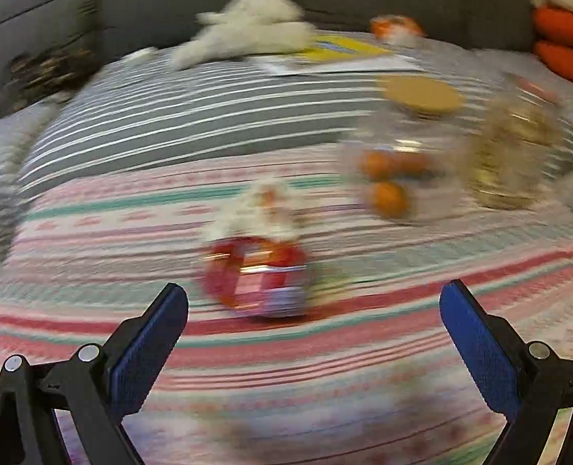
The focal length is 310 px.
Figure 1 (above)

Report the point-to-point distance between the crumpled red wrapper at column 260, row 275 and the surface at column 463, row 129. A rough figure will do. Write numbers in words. Twenty-three centimetres.
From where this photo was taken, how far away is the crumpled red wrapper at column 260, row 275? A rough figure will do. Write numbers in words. Twenty-four centimetres.
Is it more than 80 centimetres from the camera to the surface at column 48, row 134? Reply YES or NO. NO.
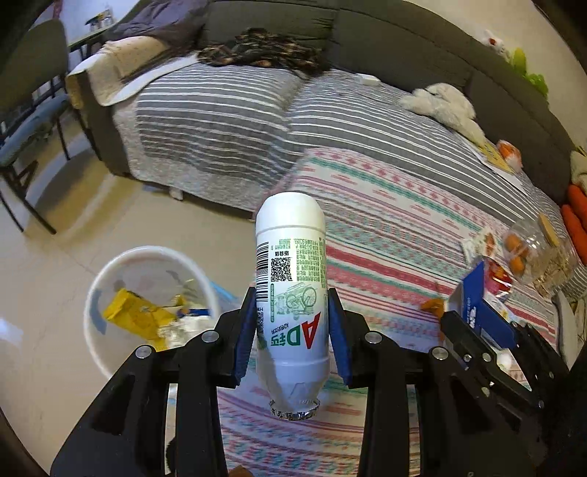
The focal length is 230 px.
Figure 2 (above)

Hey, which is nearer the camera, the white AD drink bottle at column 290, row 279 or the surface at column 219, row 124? The white AD drink bottle at column 290, row 279.
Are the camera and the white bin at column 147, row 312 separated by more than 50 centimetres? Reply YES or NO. NO.
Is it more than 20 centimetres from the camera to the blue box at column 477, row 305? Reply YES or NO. NO.
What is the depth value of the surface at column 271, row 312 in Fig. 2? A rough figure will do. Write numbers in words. Ten centimetres.
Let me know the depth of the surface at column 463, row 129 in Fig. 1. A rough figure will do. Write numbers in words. Twenty-six centimetres.
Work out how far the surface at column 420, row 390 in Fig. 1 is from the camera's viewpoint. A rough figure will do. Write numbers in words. Nineteen centimetres.
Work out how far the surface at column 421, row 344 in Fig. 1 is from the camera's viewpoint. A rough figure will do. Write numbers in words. Twenty-two centimetres.
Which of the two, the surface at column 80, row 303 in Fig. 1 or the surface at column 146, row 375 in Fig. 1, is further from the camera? The surface at column 80, row 303 in Fig. 1.
